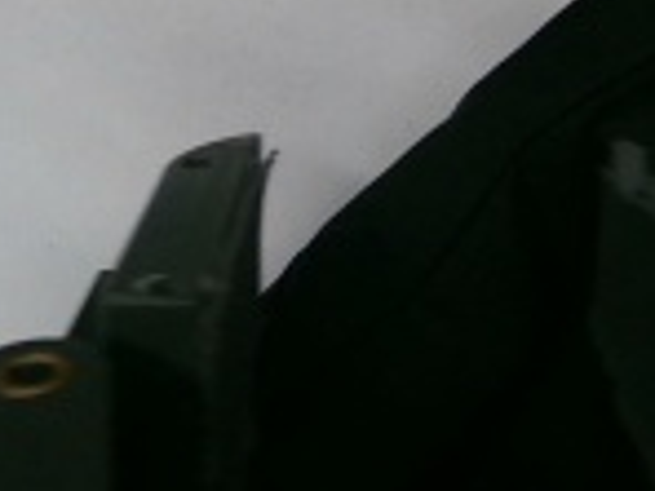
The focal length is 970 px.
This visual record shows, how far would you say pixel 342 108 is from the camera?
0.422ft

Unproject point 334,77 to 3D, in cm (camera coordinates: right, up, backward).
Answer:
(0.1, 2.3, -13.1)

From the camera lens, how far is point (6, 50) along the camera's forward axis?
0.139m

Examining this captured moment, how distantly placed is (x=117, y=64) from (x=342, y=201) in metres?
0.043

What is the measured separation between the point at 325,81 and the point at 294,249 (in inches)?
1.41

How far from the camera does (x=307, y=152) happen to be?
4.97 inches

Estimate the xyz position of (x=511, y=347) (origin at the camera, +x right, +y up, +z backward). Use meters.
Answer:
(0.017, -0.009, -0.090)

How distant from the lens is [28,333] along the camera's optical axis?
11.7cm

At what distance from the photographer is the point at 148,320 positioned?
0.070m

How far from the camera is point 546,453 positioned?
88 millimetres

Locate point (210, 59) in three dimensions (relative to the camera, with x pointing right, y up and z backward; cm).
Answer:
(-1.6, 2.6, -13.4)

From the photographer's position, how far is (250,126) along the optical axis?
129 mm

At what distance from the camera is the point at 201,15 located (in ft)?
0.452

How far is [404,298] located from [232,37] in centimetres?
6.0

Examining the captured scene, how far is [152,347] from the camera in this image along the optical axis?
0.070 metres
